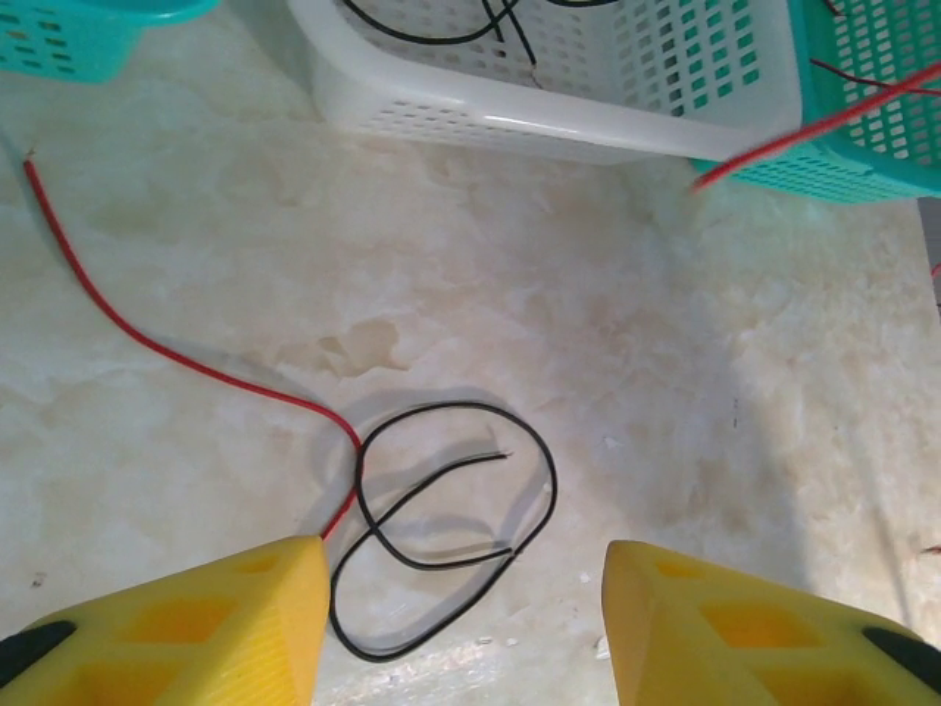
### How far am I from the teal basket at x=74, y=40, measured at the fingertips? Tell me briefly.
0.214 m from the fingertips.

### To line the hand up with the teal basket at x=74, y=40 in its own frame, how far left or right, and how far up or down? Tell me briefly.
You'd move 0.131 m left and 0.083 m up.

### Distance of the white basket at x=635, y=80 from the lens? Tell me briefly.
It's about 0.357 m away.

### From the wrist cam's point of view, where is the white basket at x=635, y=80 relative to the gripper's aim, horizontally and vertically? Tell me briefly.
About 0.106 m right and 0.070 m up.

